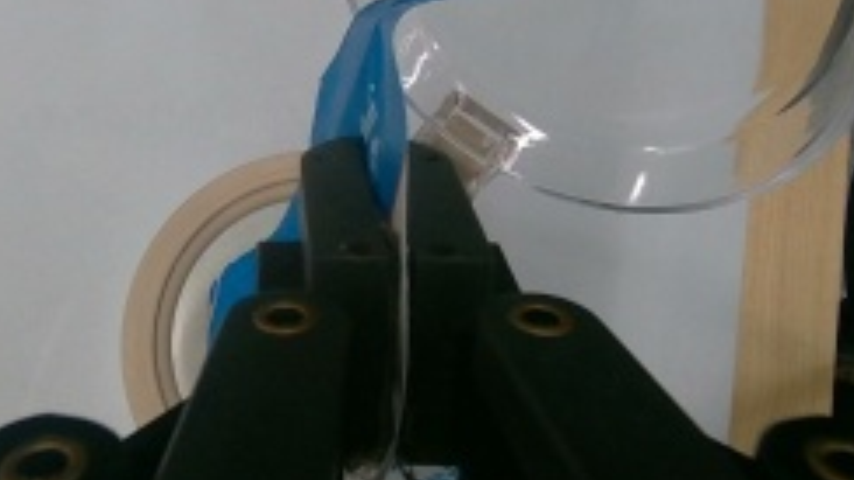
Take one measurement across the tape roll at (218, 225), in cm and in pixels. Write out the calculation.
Actual size ≈ 5.3 cm
Edges: (127, 396), (251, 161)
Size in pixels = √((251 - 127)² + (396 - 161)²) = 266 px
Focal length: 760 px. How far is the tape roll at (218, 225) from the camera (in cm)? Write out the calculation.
Depth = focal length × actual size / size in pixels = 760 × 5.3 / 266 = 15.1 cm
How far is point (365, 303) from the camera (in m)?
0.09
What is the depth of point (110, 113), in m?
0.26
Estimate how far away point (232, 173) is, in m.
0.16
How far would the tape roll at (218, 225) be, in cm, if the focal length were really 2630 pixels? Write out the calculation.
Depth = focal length × actual size / size in pixels = 2630 × 5.3 / 266 = 52.4 cm
